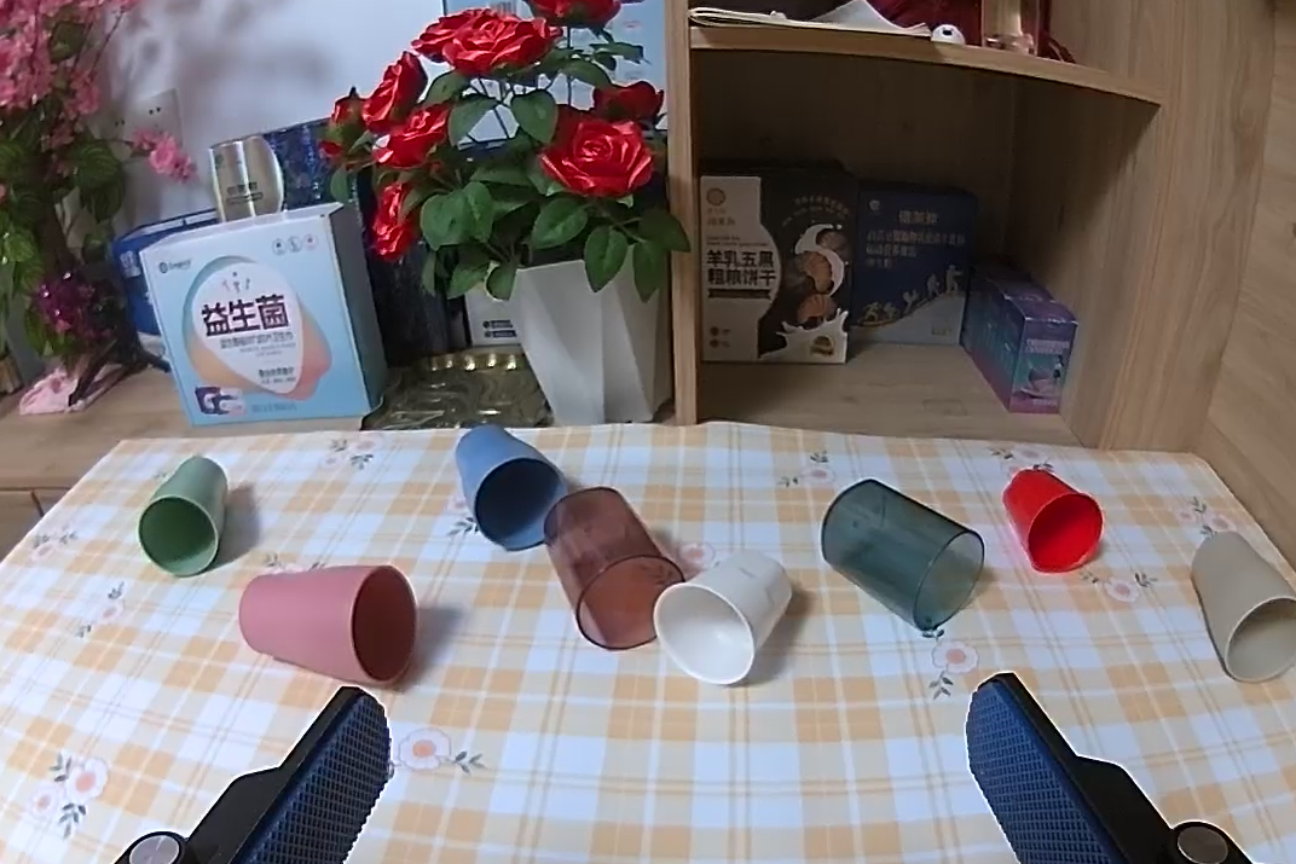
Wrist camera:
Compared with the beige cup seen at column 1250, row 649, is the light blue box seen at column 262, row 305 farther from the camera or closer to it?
Farther

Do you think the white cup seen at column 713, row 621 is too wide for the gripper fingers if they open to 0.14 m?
No

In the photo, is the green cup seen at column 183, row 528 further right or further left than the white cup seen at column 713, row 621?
Left

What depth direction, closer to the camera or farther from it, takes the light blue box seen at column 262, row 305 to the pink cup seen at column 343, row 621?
Closer

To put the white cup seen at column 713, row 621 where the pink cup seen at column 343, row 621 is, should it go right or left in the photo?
Left

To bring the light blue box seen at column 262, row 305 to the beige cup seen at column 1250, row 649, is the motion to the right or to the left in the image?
Right

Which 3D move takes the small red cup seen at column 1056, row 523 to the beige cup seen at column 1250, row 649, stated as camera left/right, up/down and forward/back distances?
Right 0.115 m, down 0.087 m and back 0.115 m

